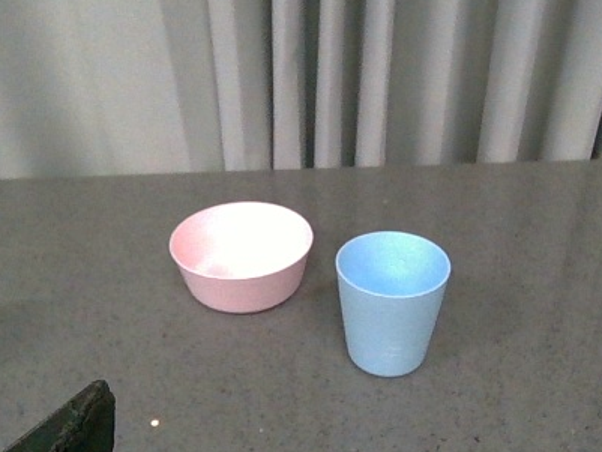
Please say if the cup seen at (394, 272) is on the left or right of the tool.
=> For the cup seen at (394, 272), it's right.
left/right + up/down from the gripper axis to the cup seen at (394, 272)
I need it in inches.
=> It's 2.1 in to the right and 6.4 in down.
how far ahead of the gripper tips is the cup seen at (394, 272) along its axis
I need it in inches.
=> 12.1 in ahead.
